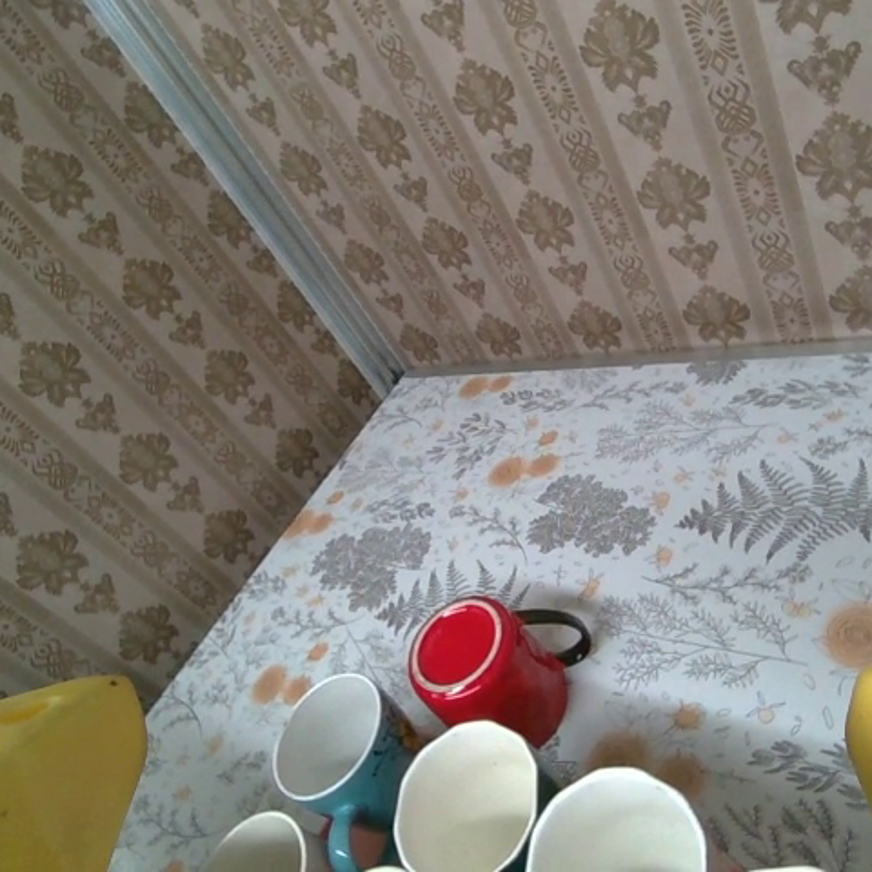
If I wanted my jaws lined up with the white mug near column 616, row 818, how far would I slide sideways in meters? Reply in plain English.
The TCP must translate sideways to align with the white mug near column 616, row 818, by 0.06 m right.

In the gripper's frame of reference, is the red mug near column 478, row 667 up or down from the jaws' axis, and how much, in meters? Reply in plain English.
The up/down offset of the red mug near column 478, row 667 from the tool axis, in the tool frame, is 0.25 m down.

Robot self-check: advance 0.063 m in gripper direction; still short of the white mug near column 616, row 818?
Yes

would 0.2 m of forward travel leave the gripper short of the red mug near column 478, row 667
Yes

